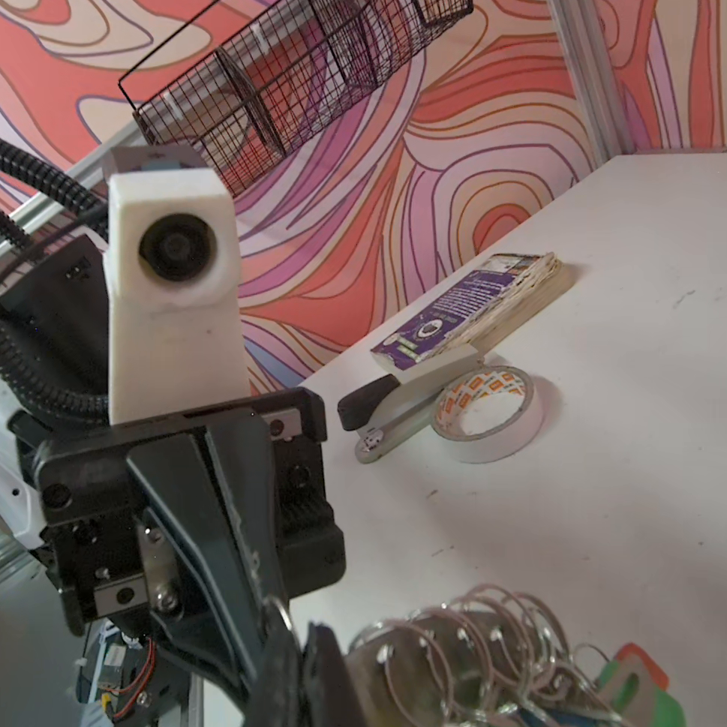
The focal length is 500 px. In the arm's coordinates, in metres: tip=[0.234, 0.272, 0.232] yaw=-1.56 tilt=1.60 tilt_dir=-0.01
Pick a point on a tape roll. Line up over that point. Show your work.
Tape roll: pixel (490, 404)
Going straight down, the gripper lands: below the image
Error right in the image ≈ 0.087 m
Error up in the image ≈ 0.322 m
Image right, in the arm's axes = (cos(yaw), sin(yaw)) = (cos(-1.56), sin(-1.56)) = (0.011, -1.000)
Image up, in the arm's axes = (-sin(yaw), cos(yaw)) = (1.000, 0.011)
Move = error right × image right + error up × image up = 0.087 × (0.011, -1.000) + 0.322 × (1.000, 0.011) = (0.323, -0.083) m
New position = tip + move = (0.234, 0.272) + (0.323, -0.083) = (0.557, 0.189) m
Distance to move = √(0.323² + (-0.083)²) = 0.333 m
Already lined up (within 0.02 m)? 0.333 ≥ 0.02, so no
